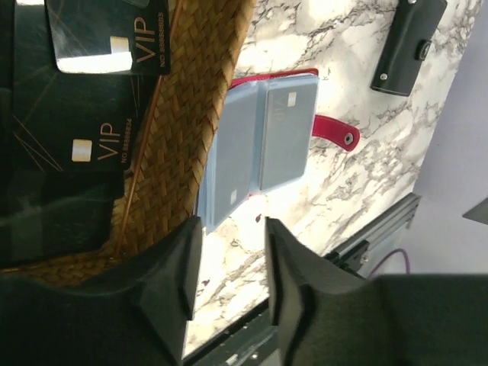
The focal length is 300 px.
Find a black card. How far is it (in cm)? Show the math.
Pixel: (101, 36)
Opposite edges: (52, 37), (168, 37)
Size in pixels = 168 − 52 = 116 px
True size ≈ 5.2 cm
Depth = focal length × true size / size in pixels = 300 × 5.2 / 116 = 13.4 cm
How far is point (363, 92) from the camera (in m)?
0.329
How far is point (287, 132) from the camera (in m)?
0.247
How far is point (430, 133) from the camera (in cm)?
55.1
